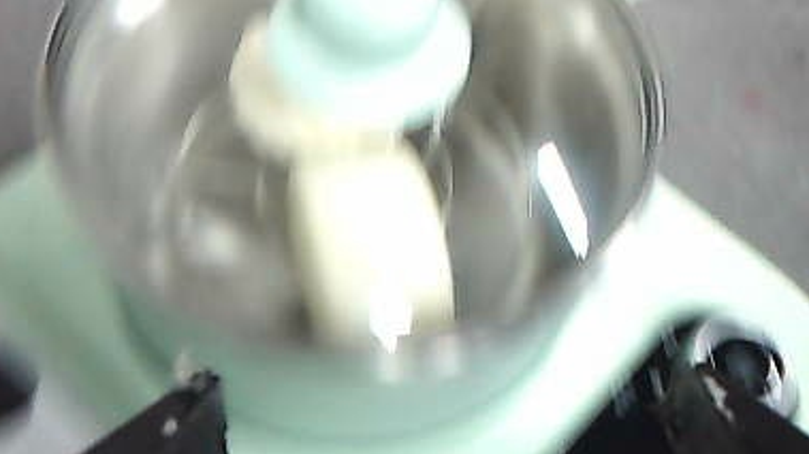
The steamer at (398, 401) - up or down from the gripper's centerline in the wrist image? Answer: Move the hand down.
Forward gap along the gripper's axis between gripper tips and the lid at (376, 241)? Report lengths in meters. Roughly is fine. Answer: 0.12 m from the fingertips.
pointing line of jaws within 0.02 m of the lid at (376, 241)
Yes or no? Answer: no
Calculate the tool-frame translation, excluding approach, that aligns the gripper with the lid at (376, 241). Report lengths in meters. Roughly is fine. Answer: Move 0.02 m to the left and 0.04 m down.
